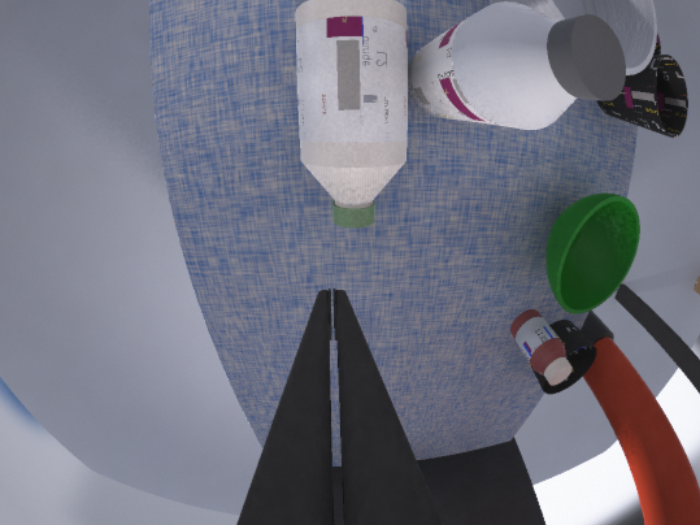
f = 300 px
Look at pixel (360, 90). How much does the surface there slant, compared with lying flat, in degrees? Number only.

3

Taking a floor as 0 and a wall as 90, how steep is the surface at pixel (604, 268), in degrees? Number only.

64

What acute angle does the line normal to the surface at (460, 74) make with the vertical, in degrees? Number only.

90

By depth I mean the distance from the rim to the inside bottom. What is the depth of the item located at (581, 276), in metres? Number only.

0.059

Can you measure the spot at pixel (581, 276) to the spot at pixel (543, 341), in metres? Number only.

0.083

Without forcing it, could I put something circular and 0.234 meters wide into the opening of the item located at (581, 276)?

no

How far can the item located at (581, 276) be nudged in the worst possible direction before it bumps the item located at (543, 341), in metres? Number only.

0.039

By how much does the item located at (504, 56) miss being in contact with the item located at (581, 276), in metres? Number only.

0.112

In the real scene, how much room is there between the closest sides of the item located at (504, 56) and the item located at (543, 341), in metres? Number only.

0.235

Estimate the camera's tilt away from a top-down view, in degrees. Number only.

29

